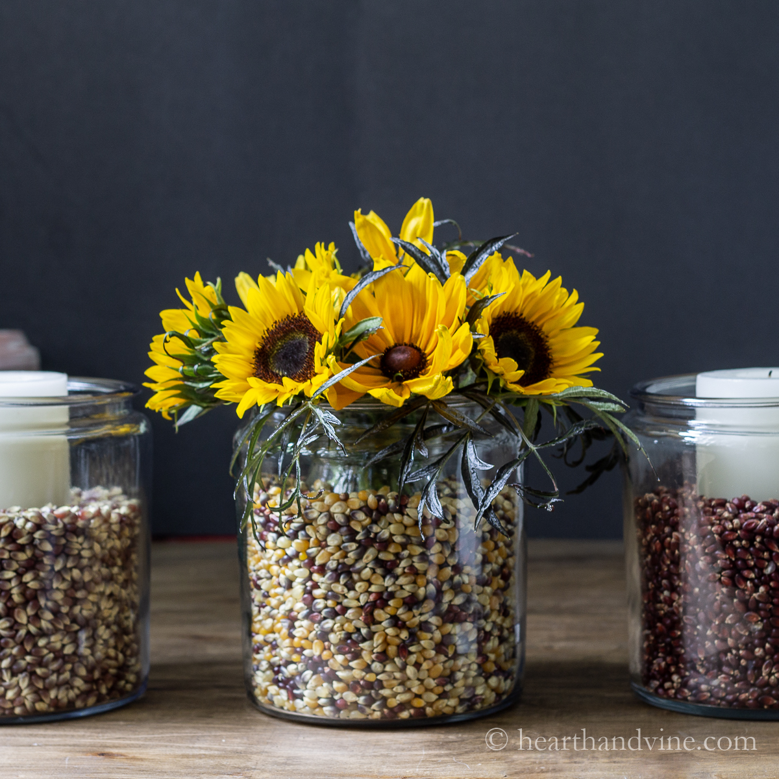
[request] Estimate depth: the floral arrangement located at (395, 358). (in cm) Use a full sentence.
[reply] Along the camera's viewing axis, the floral arrangement located at (395, 358) is 59.3 centimeters out.
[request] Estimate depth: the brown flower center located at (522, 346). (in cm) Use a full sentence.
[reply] Along the camera's viewing axis, the brown flower center located at (522, 346) is 61.1 centimeters out.
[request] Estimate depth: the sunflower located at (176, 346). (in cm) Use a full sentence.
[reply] Along the camera's viewing axis, the sunflower located at (176, 346) is 63.0 centimeters out.
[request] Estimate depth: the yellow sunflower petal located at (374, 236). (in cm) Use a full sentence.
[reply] Along the camera's viewing axis, the yellow sunflower petal located at (374, 236) is 62.3 centimeters out.
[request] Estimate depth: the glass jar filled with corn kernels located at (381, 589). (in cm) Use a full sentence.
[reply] Along the camera's viewing axis, the glass jar filled with corn kernels located at (381, 589) is 60.4 centimeters out.
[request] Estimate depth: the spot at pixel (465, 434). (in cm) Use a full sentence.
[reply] Along the camera's viewing axis, the spot at pixel (465, 434) is 59.3 centimeters out.
